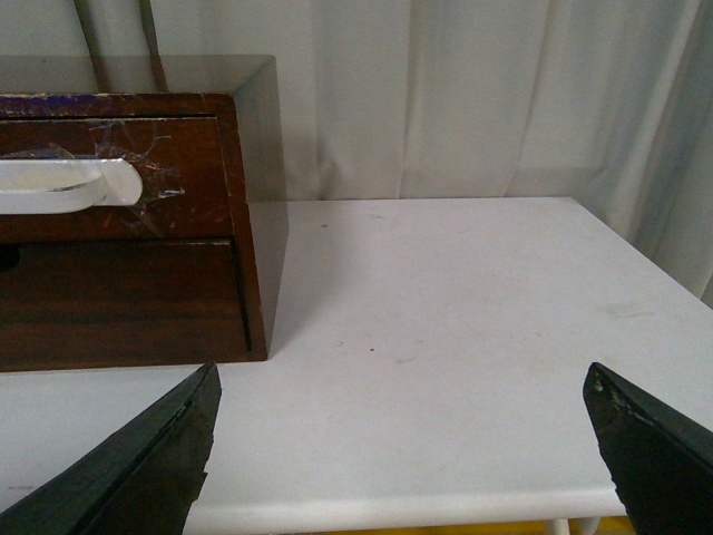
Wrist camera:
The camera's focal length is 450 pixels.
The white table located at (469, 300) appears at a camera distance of 46.6 cm.
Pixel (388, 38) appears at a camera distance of 54.7 cm.
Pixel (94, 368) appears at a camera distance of 36.6 cm.
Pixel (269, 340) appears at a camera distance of 38.2 cm.
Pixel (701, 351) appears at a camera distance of 39.8 cm.
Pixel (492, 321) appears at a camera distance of 43.4 cm.
